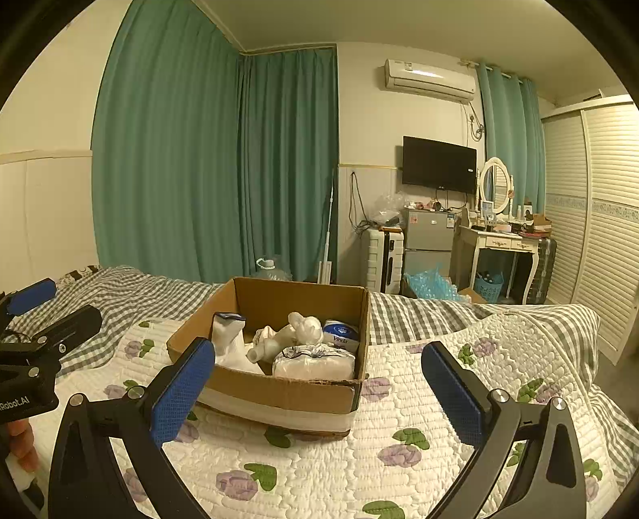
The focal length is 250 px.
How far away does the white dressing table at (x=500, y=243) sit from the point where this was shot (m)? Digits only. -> 1.64
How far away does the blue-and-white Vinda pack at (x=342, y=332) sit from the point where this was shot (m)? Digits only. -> 0.33
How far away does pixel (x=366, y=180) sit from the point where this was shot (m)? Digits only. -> 2.07
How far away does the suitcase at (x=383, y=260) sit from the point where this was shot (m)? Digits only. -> 1.80
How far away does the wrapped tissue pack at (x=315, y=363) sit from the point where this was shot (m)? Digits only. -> 0.23
